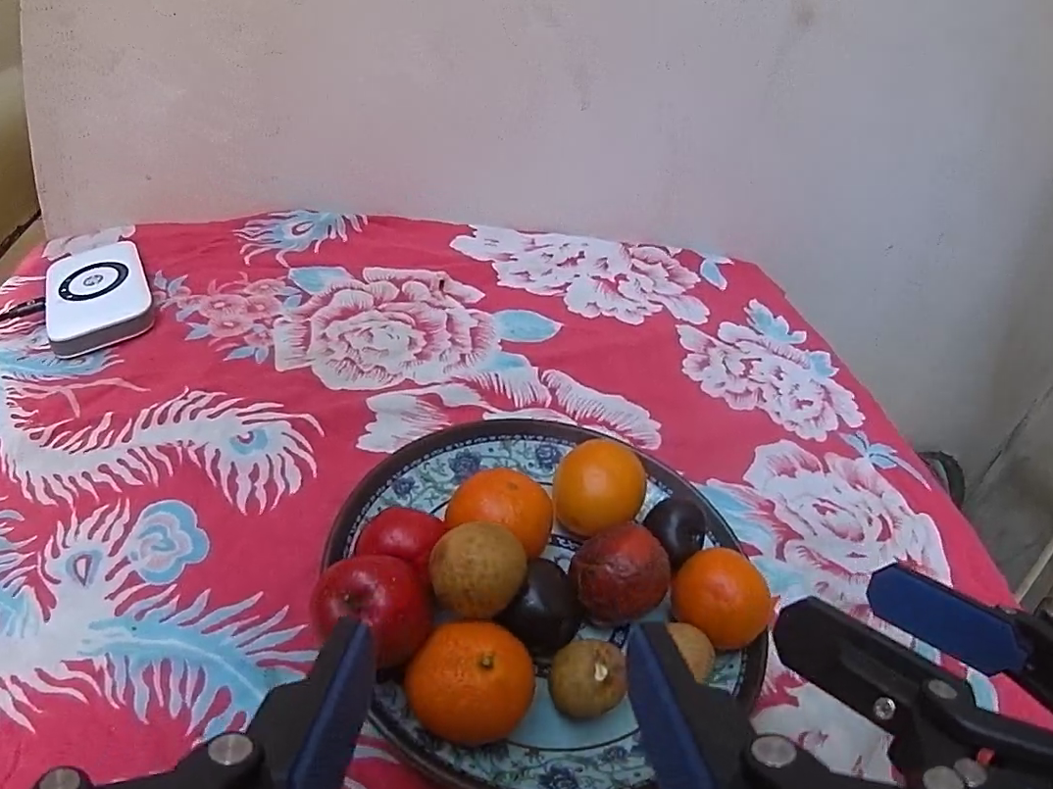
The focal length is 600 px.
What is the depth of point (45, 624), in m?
0.155
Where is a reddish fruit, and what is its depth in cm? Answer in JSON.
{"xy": [622, 567], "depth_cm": 17.8}
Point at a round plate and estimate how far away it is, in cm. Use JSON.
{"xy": [557, 766], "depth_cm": 15.6}
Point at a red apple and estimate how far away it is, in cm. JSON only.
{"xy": [382, 594], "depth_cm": 14.5}
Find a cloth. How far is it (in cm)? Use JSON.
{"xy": [88, 554], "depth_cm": 17.4}
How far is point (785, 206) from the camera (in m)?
0.417
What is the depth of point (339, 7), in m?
0.262
